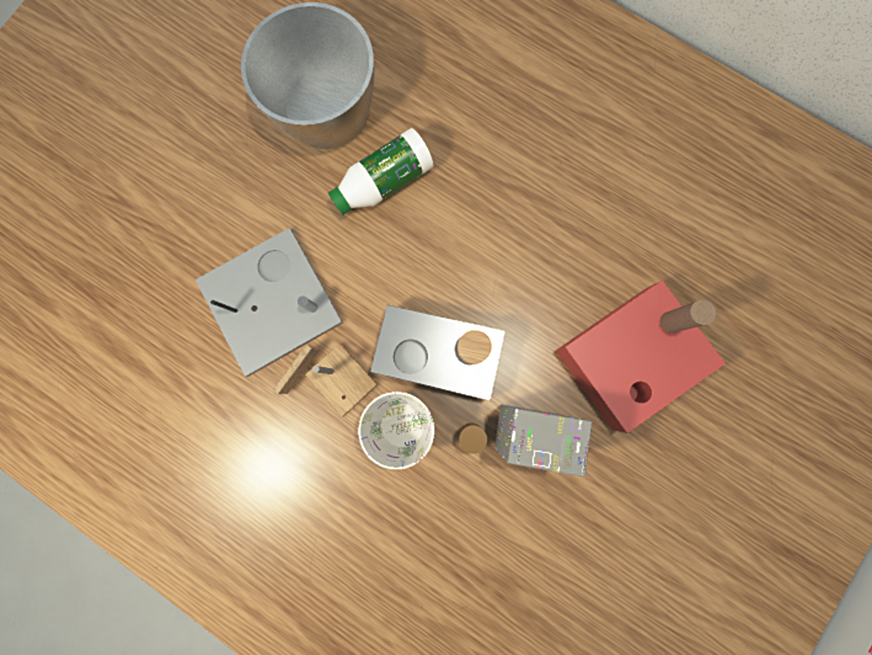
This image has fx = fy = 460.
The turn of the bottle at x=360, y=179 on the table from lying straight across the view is 34 deg.
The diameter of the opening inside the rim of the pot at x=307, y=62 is 132 mm.
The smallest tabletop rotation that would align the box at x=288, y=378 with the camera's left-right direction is 55 deg.
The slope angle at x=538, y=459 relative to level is 0 deg.
